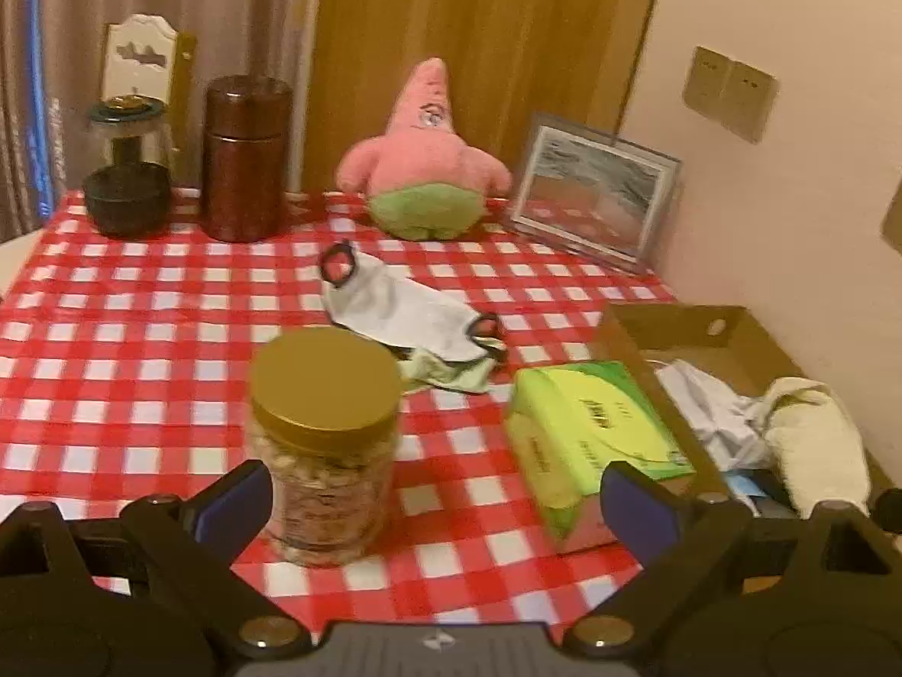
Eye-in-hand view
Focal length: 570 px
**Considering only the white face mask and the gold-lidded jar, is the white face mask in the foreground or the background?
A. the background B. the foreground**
A

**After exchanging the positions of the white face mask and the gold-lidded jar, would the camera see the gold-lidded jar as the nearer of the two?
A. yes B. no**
B

